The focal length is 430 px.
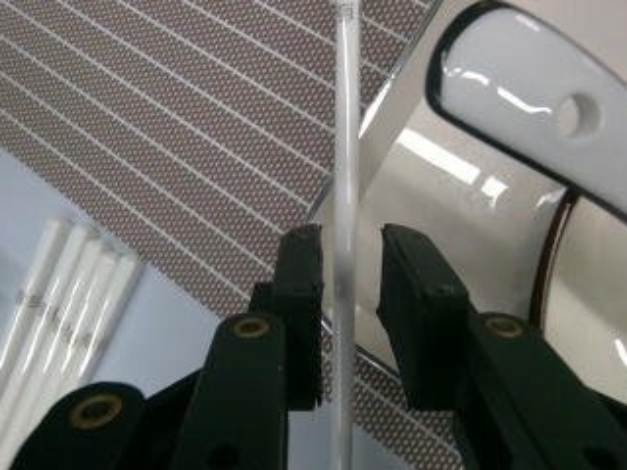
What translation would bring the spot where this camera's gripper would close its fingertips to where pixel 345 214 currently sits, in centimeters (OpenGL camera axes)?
(-0.2, 1.1, 1.7)

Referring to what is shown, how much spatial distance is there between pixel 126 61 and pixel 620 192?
6.57 inches

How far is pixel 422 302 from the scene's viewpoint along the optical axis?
0.070 metres

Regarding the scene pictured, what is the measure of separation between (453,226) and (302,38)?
83mm

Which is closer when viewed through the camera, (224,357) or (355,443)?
(224,357)

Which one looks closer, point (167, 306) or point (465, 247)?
point (465, 247)

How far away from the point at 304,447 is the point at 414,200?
0.089m

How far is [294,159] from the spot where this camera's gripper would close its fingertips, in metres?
0.050

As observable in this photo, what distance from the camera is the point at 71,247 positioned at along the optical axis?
0.158 m

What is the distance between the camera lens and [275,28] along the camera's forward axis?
15.0 centimetres

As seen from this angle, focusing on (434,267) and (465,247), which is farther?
(465,247)

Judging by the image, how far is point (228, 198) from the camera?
151 mm

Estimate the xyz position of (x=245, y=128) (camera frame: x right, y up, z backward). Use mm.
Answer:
(-24, 38, -151)

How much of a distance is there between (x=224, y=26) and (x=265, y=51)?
2.0 centimetres

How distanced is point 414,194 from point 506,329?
2.82 inches

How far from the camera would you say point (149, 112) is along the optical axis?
0.526 feet

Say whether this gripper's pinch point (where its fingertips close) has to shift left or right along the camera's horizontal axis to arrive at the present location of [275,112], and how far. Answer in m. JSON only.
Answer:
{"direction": "left", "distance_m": 0.023}

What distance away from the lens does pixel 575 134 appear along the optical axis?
0.060m

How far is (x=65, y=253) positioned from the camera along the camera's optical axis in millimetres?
159

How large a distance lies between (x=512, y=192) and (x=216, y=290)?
0.102 meters

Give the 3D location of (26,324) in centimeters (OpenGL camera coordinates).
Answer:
(-11.0, -3.4, -16.3)

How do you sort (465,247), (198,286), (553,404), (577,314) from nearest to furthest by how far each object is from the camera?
(553,404) → (577,314) → (465,247) → (198,286)

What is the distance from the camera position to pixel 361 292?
0.127 meters

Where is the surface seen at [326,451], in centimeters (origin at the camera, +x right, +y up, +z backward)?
(0.4, -7.1, -14.0)

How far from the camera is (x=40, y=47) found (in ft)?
0.570

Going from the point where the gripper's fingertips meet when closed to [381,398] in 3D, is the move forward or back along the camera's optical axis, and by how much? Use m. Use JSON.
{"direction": "forward", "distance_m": 0.024}

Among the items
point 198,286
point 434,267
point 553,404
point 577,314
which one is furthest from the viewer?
point 198,286
